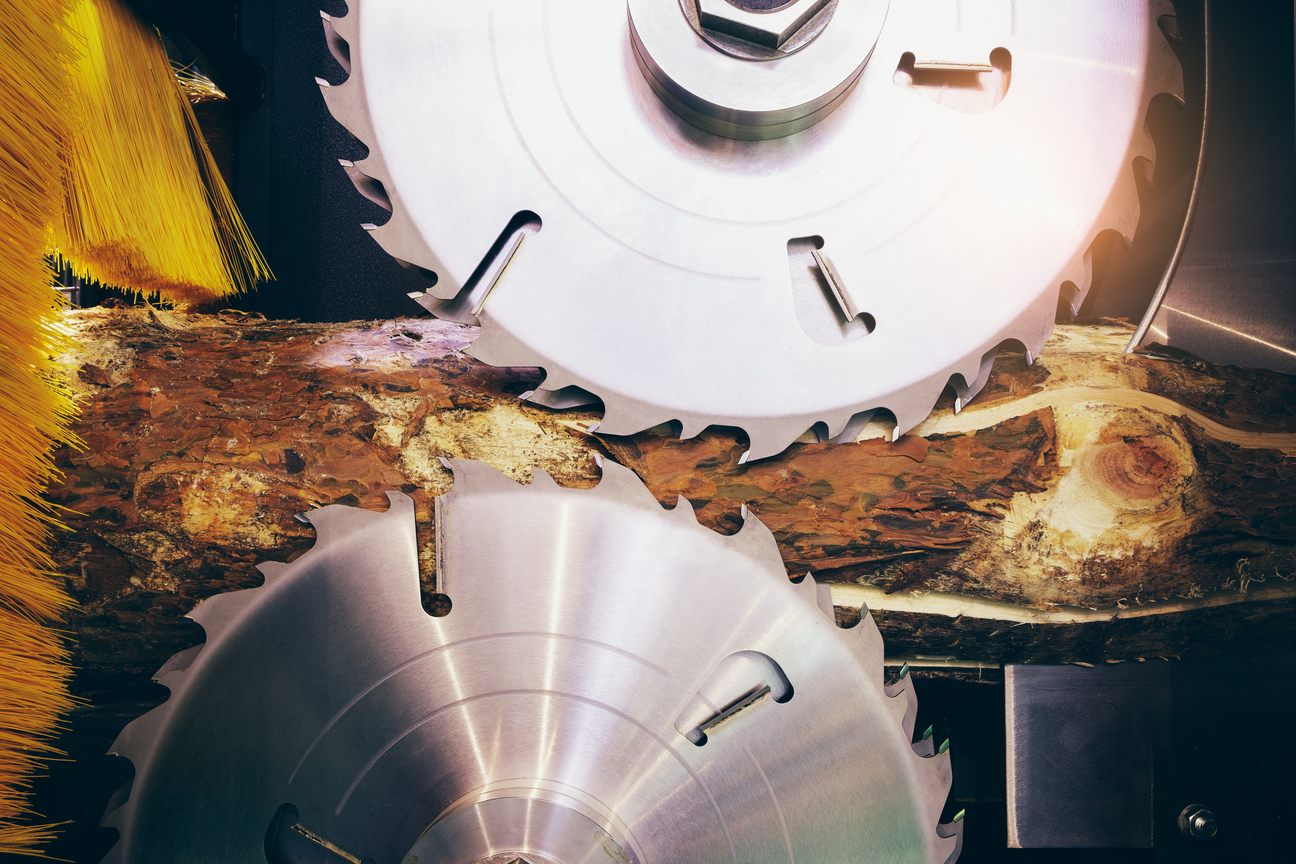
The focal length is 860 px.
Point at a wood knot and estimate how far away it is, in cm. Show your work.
Location: (1134, 470)
Edge pixels: (1077, 468), (1190, 470)
Span in pixels = sqrt((1190 - 1077)**2 + (470 - 468)**2) = 113 px
Actual span ~ 5.1 cm
Distance from the camera = focal length * actual span / span in pixels = 860 * 5.1 / 113 = 38.8 cm
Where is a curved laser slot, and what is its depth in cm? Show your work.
Location: (732, 692)
Edge pixels: (675, 729), (778, 665)
Span in pixels = sqrt((778 - 675)**2 + (729 - 665)**2) = 121 px
Actual span ~ 5.5 cm
Distance from the camera = focal length * actual span / span in pixels = 860 * 5.5 / 121 = 39.1 cm
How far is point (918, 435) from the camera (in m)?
0.399
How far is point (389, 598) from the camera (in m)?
0.387
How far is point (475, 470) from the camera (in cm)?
39.0
